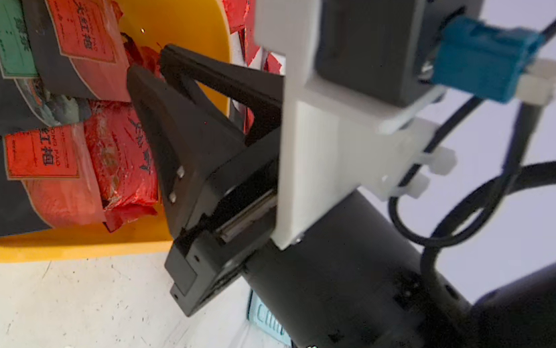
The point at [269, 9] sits 0.126 m from the camera.
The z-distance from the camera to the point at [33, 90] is 0.174 m.
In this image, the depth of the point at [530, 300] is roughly 0.148 m.
